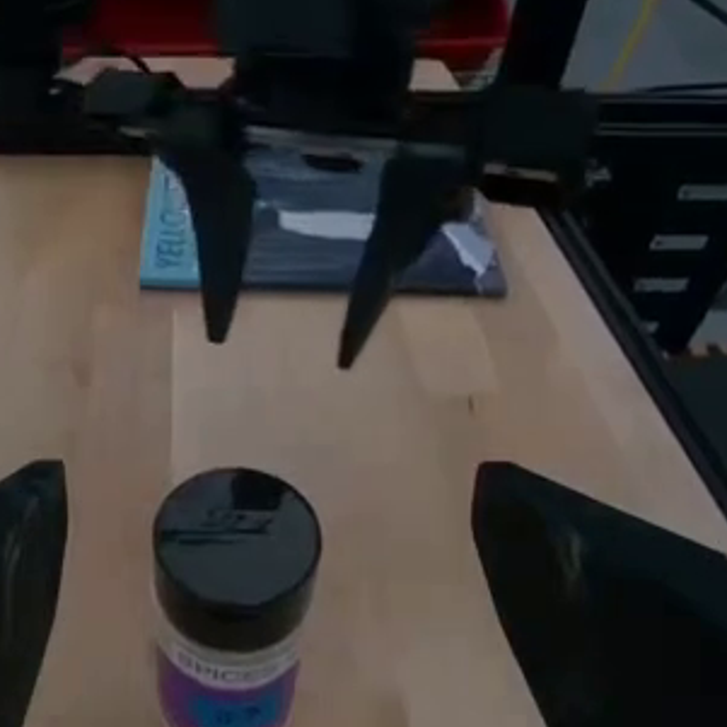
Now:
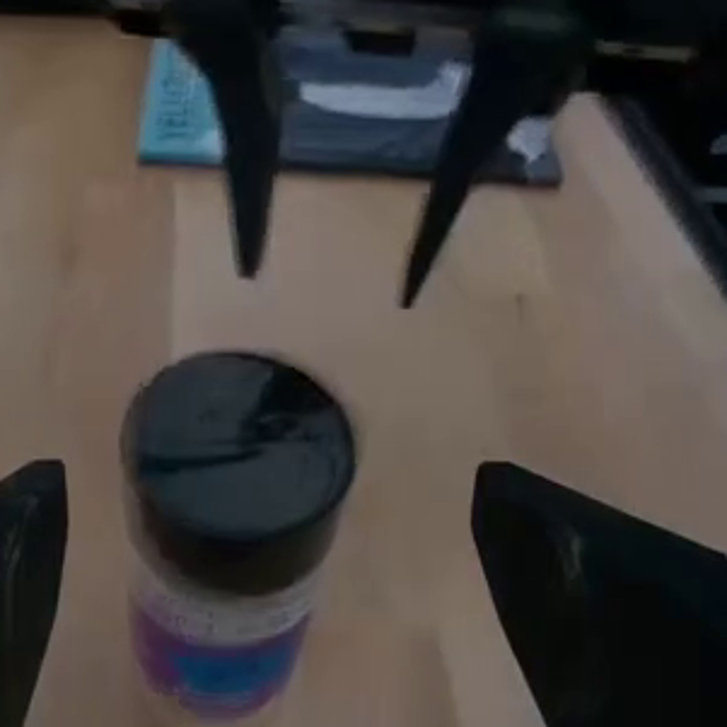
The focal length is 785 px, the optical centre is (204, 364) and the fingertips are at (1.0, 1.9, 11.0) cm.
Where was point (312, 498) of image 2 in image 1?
[297, 568]
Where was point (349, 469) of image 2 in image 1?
[317, 550]
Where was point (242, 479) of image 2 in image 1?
[241, 549]
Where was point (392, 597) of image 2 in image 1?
[364, 663]
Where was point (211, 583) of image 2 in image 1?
[219, 641]
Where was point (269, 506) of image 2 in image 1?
[263, 573]
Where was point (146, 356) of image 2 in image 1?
[151, 466]
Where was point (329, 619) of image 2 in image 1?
[313, 680]
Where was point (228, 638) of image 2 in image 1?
[233, 684]
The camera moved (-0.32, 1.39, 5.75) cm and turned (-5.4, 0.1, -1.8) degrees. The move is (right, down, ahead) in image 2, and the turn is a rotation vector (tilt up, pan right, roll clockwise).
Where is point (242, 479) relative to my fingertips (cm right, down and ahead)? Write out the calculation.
Same point in image 1: (241, 549)
Lens distortion: too large to triangulate
Depth by eye ≈ 14.1 cm
Right of the camera = (x - centre x) · depth / focal length = (242 - 204) · 14.1 / 785 = 0.7 cm
Down from the camera = (y - centre y) · depth / focal length = (479 - 364) · 14.1 / 785 = 2.1 cm
From the fingertips = (right, down, depth) - fingertips = (0.7, 2.1, 14.1) - (1.0, 1.9, 11.0) = (-0.3, 0.2, 3.1) cm
Between the fingers? no
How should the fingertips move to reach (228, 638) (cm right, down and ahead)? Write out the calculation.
Same point in image 1: (233, 684)
Lens distortion: too large to triangulate
Depth by eye ≈ 15.9 cm
Right of the camera = (x - centre x) · depth / focal length = (228 - 204) · 15.9 / 785 = 0.5 cm
Down from the camera = (y - centre y) · depth / focal length = (638 - 364) · 15.9 / 785 = 5.5 cm
From the fingertips = (right, down, depth) - fingertips = (0.5, 5.5, 15.9) - (1.0, 1.9, 11.0) = (-0.5, 3.6, 4.9) cm
Between the fingers? no
